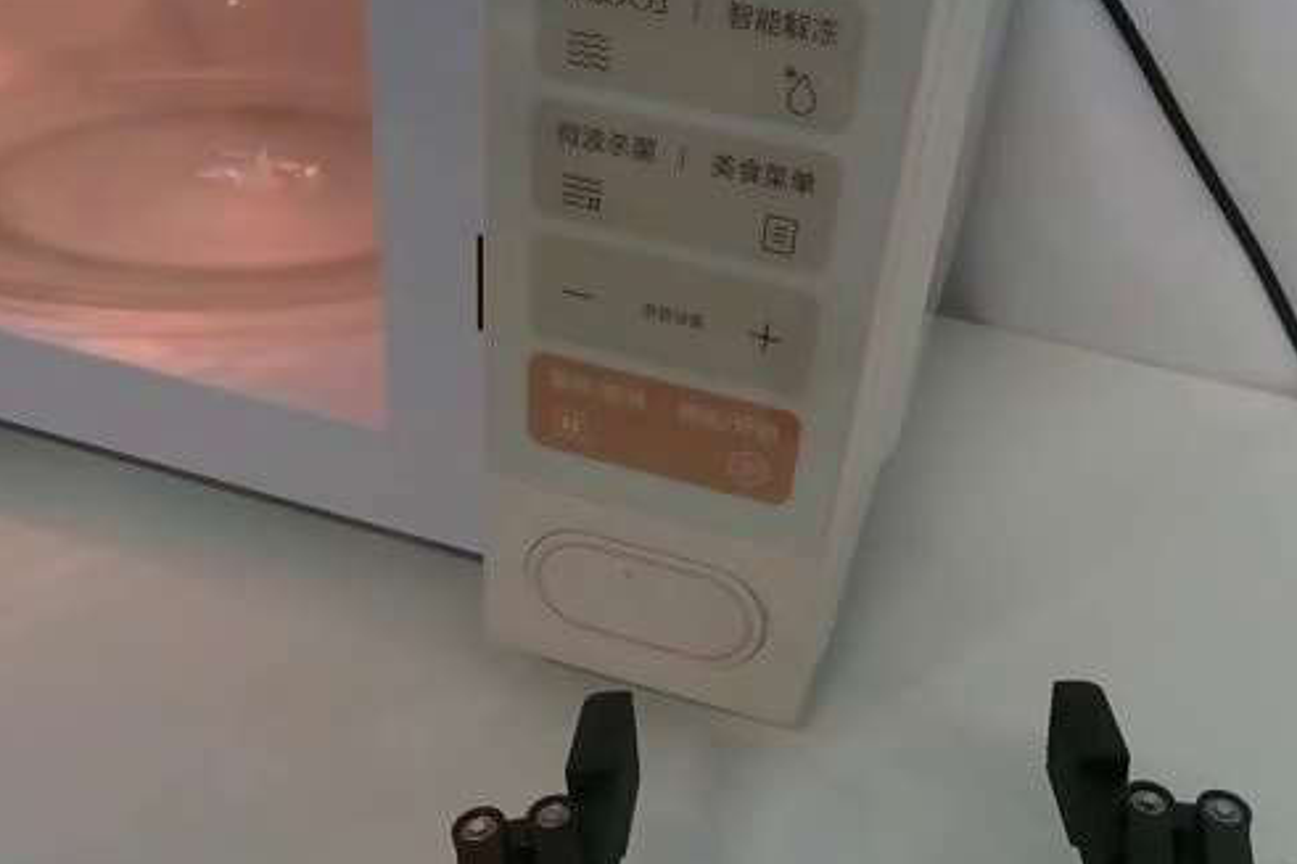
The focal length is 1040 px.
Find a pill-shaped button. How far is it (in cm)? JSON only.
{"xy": [637, 606], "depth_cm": 24.3}
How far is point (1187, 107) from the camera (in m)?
0.44
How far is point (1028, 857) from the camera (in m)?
0.24
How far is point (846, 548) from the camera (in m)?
0.24
